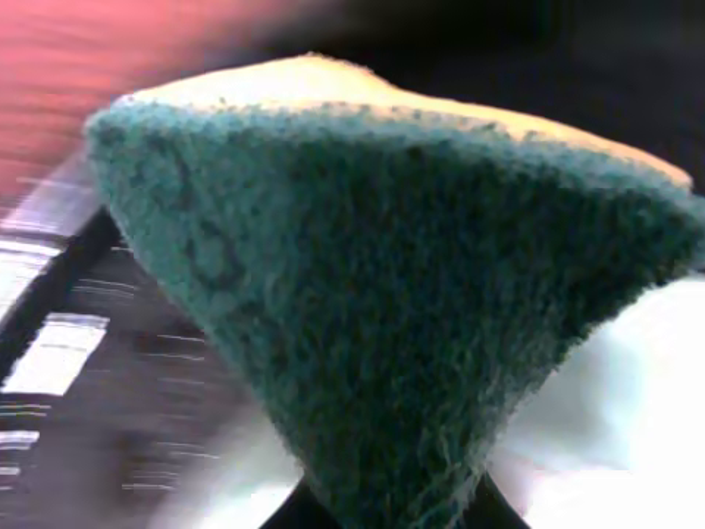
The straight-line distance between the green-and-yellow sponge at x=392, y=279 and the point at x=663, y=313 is 0.080 m.
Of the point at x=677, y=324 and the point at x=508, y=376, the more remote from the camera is the point at x=677, y=324.
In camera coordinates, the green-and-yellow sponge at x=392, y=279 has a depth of 0.056 m.
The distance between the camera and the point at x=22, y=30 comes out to 0.121 m.
